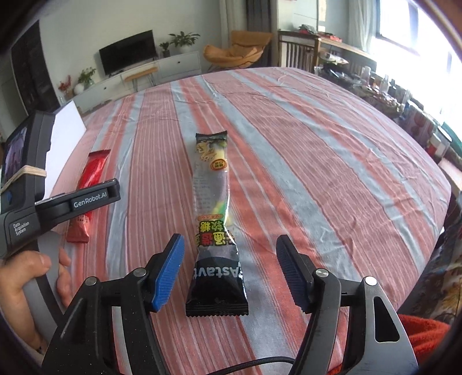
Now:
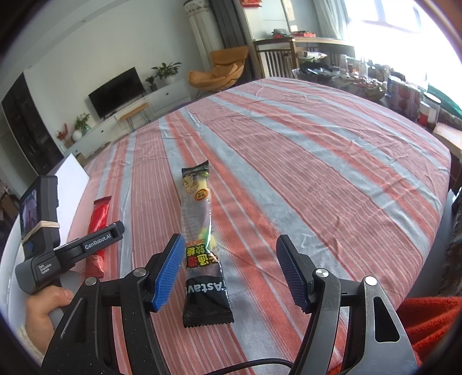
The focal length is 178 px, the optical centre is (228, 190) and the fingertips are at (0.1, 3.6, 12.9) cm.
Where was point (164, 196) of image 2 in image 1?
[171, 159]
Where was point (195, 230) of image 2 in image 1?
[207, 202]
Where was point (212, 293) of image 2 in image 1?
[228, 279]
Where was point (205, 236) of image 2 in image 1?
[221, 211]
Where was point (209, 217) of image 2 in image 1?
[226, 191]
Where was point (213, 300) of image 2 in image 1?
[228, 287]
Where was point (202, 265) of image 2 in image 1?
[218, 245]
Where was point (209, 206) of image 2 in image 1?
[227, 178]
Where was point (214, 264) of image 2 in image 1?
[230, 245]
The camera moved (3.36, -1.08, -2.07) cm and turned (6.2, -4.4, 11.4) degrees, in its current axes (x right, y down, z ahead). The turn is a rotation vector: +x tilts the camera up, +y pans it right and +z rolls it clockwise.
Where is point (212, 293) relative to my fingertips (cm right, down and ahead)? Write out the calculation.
In image 1: (228, 279)
Lens distortion: large, but it has little effect on this depth
Corrected for the turn = (228, 279) rotated by (-6.2, 4.4, -11.4) degrees = (263, 302)
Parallax in x = 263 - 212 = 51 px
Pixels from centre = 263 - 228 = 35 px
Depth = (focal length · move right - pixels from centre · move ahead) / parallax = (178 · 3.36 - 35 · (-2.07)) / 51 = (598.08 - (-72.45)) / 51 = 670.53 / 51 = 13.1 cm
Right of the camera ≈ -1.3 cm
Down from the camera ≈ 8.6 cm
From the fingertips = (right, down, depth) - fingertips = (-1.3, 8.6, 13.1) - (0.1, 3.6, 12.9) = (-1.4, 5.0, 0.2) cm
If I closed now, would that point be between the fingertips? no
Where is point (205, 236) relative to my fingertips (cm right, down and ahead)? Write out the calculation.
In image 1: (221, 211)
Lens distortion: small
Corrected for the turn = (221, 211) rotated by (-6.2, 4.4, -11.4) degrees = (241, 230)
Parallax in x = 241 - 205 = 36 px
Pixels from centre = 241 - 228 = 13 px
Depth = (focal length · move right - pixels from centre · move ahead) / parallax = (178 · 3.36 - 13 · (-2.07)) / 36 = (598.08 - (-26.91)) / 36 = 624.99 / 36 = 17.4 cm
Right of the camera = (x - centre x) · depth / focal length = (205 - 228) · 17.4 / 178 = -2.2 cm
Down from the camera = (y - centre y) · depth / focal length = (236 - 190) · 17.4 / 178 = 4.5 cm
From the fingertips = (right, down, depth) - fingertips = (-2.2, 4.5, 17.4) - (0.1, 3.6, 12.9) = (-2.3, 0.9, 4.5) cm
If I closed now, would that point be between the fingertips? no
